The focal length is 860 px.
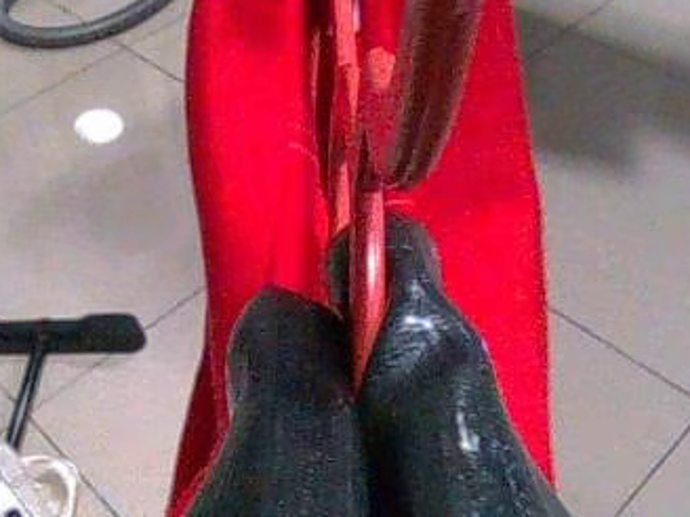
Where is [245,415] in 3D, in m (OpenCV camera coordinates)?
(-0.008, 0.013, 0.070)

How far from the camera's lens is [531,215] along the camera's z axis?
0.537 feet

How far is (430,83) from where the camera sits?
0.216 feet

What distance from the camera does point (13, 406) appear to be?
949 mm

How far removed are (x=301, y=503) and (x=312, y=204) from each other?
3.40 inches

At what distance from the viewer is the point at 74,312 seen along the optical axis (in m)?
1.058

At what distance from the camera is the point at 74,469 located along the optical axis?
0.886 metres

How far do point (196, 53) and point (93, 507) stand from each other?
2.692 ft

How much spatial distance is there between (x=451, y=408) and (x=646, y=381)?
1005mm

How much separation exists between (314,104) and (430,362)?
0.087 metres

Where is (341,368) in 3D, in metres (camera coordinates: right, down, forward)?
(0.000, 0.010, 0.077)

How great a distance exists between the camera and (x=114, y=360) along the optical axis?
1.005 m

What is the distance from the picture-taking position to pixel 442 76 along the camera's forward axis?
65 millimetres

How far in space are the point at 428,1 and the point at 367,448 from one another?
0.035m

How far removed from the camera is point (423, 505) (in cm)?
6.2

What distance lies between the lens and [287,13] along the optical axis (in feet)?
0.502

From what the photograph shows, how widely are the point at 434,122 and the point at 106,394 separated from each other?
96.0cm

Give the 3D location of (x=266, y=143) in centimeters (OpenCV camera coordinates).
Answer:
(-1.4, -1.9, 14.5)
